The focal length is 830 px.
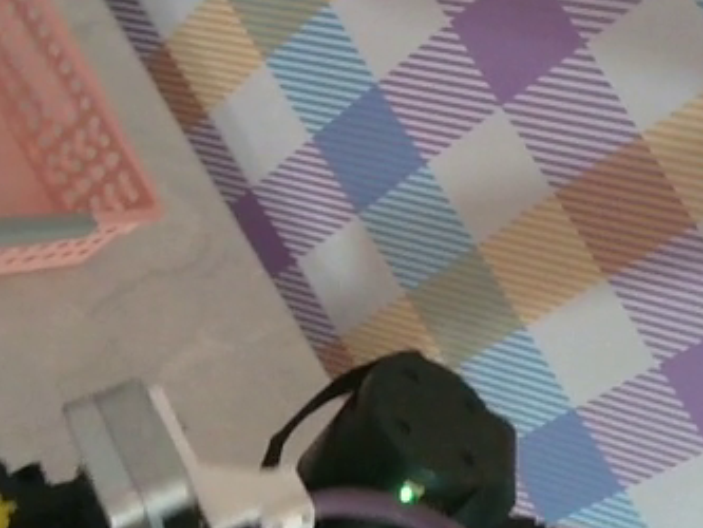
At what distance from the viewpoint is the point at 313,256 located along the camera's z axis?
0.846 meters

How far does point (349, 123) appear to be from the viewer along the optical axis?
0.807 meters

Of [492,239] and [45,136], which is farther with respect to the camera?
[492,239]

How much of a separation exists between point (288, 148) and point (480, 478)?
0.600 m

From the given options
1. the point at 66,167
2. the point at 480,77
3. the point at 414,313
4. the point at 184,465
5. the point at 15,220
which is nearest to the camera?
the point at 184,465

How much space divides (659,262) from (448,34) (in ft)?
0.889

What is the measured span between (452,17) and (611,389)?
355 millimetres

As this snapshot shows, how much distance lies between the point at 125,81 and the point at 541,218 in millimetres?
389

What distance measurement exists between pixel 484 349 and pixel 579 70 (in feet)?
0.853

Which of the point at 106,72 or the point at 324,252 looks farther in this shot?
the point at 324,252

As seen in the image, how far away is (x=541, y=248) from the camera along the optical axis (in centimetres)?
72.9

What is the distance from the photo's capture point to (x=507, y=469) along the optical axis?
0.293m

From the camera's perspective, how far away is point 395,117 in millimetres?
783

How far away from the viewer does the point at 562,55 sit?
0.700m

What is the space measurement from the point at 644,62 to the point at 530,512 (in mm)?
418

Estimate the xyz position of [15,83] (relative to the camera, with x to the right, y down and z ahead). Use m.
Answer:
(-0.236, -0.126, 0.636)

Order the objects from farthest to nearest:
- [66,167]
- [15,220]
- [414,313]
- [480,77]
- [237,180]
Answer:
[237,180]
[414,313]
[480,77]
[66,167]
[15,220]

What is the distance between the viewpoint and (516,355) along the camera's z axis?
2.471 ft

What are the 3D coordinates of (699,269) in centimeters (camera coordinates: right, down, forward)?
(28.9, 0.3, 66.4)

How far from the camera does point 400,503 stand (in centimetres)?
26.9

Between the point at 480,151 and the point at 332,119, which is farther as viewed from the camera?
the point at 332,119

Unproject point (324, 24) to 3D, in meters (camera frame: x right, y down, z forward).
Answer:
(-0.023, -0.220, 0.807)

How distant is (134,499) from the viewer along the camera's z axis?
220mm
